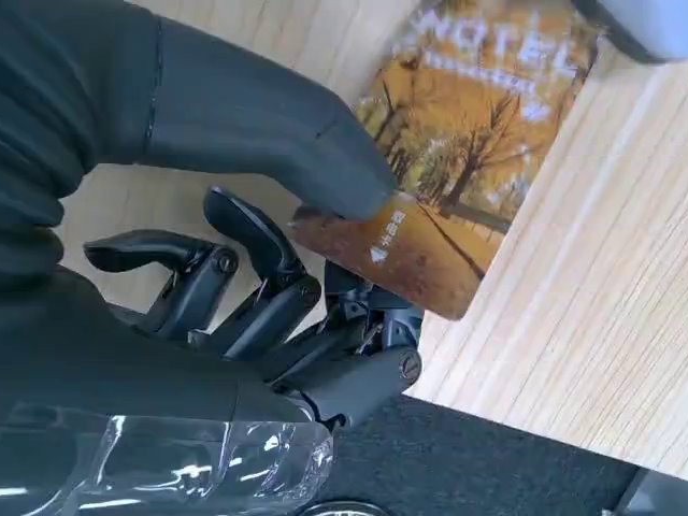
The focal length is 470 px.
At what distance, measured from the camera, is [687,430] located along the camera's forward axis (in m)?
0.156

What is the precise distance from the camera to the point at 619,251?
0.135 meters

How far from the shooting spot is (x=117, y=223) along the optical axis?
14.5 centimetres

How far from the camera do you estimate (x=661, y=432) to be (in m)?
0.157

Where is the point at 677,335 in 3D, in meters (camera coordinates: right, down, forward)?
(0.111, 0.026, 0.144)

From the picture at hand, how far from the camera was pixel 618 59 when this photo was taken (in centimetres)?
11.5

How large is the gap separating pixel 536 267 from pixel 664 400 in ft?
0.237

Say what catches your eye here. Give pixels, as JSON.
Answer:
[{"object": "yellow-and-orange autumn-tree hotel card", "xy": [453, 161]}]

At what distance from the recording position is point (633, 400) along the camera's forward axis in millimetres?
152

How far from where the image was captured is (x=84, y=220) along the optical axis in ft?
0.476

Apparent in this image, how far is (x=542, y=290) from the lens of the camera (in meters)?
0.141

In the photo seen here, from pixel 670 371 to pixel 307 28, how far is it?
0.158 meters

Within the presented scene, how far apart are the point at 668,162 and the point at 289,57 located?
110mm

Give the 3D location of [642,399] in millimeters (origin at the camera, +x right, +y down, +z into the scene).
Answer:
(104, 49, 152)
